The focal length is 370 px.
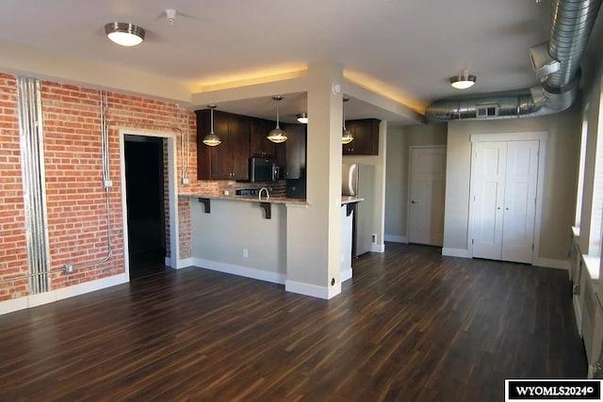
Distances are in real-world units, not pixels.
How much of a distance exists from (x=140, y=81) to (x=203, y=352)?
3.44m

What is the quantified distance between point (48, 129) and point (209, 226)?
2.36 metres

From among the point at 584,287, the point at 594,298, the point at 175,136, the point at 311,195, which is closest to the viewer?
the point at 594,298

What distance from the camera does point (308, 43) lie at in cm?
354

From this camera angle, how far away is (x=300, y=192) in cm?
789

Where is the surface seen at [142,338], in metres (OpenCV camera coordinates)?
(-1.41, 1.22, 3.29)

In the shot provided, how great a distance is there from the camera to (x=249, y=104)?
17.0 feet

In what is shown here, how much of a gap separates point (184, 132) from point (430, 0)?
4.09 meters

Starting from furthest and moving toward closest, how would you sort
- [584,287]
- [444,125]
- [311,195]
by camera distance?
[444,125] > [311,195] > [584,287]

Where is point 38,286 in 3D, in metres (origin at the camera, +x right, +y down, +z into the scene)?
(-2.92, 0.95, 4.10)

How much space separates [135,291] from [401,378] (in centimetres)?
337

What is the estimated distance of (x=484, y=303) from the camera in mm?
4227

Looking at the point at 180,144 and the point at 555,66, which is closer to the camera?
the point at 555,66

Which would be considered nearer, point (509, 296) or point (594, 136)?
point (594, 136)

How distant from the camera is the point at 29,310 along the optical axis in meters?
3.95

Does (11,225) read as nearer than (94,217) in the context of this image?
Yes

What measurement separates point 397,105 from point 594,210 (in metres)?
3.25

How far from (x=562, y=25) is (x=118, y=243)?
5.07 metres

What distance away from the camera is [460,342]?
10.7ft

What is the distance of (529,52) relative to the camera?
12.1 ft

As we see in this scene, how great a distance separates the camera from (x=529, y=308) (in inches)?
161

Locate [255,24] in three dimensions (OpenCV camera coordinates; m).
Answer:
(-0.38, -1.47, 3.07)

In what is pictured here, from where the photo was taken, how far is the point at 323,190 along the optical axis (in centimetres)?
426
